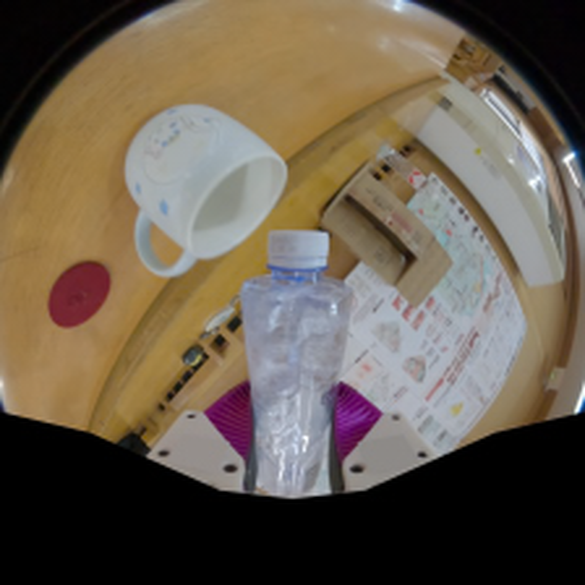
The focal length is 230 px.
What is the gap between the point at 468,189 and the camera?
0.777 meters

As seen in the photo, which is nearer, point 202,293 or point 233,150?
point 233,150

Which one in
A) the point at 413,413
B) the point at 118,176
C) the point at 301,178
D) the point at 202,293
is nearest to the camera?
the point at 118,176

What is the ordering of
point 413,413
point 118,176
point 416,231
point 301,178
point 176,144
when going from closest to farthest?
point 176,144
point 118,176
point 301,178
point 416,231
point 413,413

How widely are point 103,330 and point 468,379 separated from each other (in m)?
1.312

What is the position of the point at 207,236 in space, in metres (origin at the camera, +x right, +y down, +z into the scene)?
(-0.057, -0.037, 0.143)

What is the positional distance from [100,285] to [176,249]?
0.118 metres

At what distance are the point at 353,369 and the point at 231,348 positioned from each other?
1.485 ft

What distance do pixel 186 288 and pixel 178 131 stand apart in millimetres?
254

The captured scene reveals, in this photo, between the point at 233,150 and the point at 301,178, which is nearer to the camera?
the point at 233,150

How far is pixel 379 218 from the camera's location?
60.2cm

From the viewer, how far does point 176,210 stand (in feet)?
0.314

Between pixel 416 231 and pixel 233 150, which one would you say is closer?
pixel 233 150

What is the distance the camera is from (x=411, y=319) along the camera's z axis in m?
0.797

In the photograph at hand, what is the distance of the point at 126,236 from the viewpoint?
0.172m

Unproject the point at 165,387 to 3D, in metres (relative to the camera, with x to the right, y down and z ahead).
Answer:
(-0.433, 0.328, 0.640)

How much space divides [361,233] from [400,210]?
14.5 centimetres

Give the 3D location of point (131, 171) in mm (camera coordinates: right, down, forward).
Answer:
(-100, -75, 99)

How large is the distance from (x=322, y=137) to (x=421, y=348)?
32.57 inches

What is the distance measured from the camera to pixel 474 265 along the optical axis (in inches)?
32.13

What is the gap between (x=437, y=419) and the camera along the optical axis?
78.3 cm

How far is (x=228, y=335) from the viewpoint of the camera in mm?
771

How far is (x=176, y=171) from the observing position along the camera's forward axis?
9.1 cm
